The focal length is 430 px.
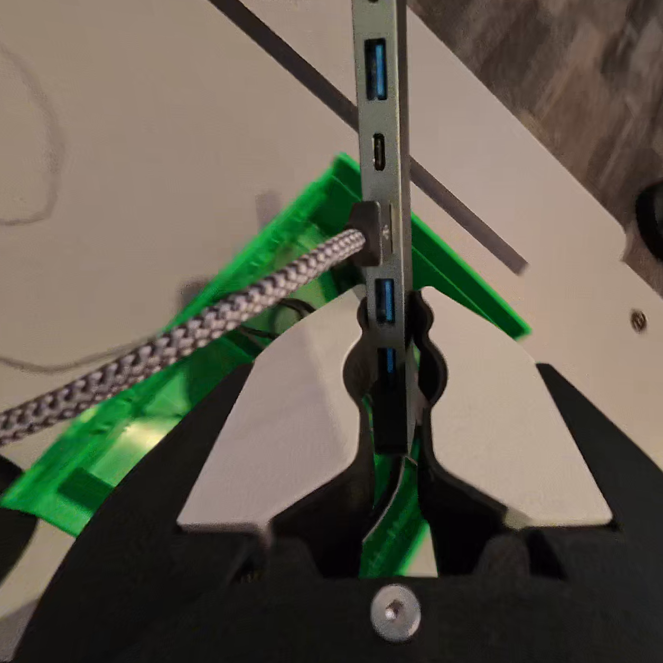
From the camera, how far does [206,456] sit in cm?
8.0

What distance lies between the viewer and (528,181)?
485 mm

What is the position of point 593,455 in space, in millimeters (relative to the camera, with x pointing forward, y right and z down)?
(68, 46, 22)

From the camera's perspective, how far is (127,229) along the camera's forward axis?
0.36 m

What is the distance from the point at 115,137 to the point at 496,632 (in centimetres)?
41.9

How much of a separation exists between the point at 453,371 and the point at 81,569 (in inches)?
2.73

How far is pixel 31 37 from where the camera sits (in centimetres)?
36.3

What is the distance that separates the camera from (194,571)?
0.06 meters

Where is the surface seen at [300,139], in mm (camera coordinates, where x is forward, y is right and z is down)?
(412, -25, -185)

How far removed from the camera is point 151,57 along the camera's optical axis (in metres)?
0.39

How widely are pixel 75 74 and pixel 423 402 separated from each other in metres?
0.39

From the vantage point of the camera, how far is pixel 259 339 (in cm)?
36.6

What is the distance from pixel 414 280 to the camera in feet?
1.24

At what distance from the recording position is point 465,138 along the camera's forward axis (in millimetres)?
467

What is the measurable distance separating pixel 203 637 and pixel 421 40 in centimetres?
56.7

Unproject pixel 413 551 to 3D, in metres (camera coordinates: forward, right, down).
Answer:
(0.285, 0.059, 0.147)
